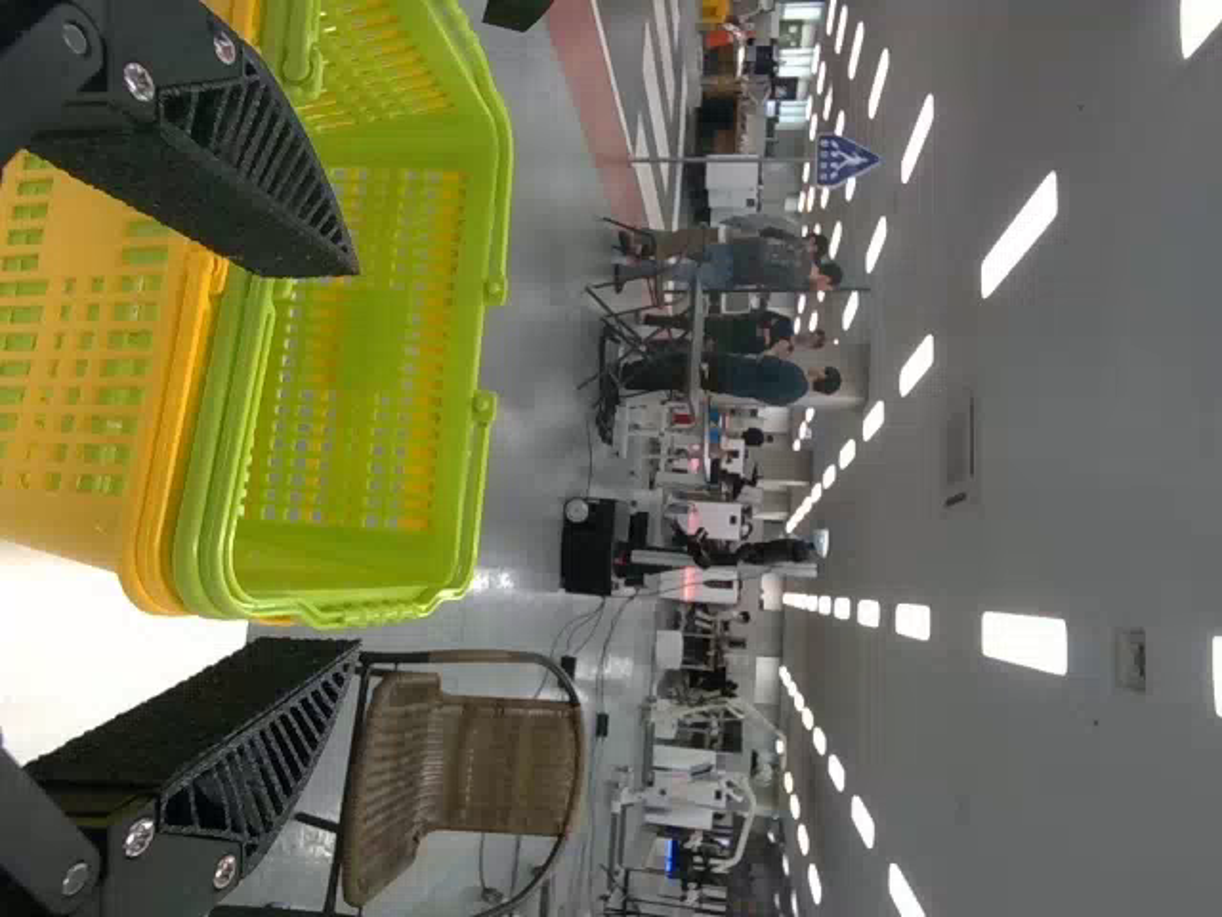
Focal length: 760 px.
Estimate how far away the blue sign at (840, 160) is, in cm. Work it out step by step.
Actual size: about 47.7 cm
Edge pixels: (818, 160), (879, 160)
Size in the image = 879 - 818 = 61 px
Depth = focal length * actual size / size in the image = 760 * 47.7 / 61 = 594.3 cm
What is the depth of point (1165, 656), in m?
2.902
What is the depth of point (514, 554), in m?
3.708
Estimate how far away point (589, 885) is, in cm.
616.3
